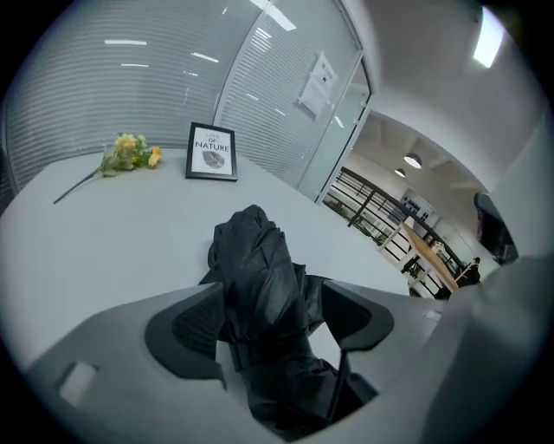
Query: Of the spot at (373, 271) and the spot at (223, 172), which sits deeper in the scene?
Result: the spot at (223, 172)
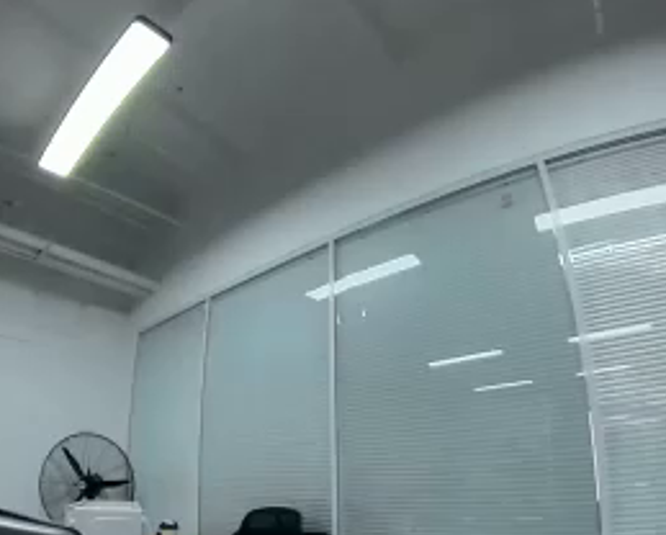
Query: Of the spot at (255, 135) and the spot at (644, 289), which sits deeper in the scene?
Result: the spot at (255, 135)
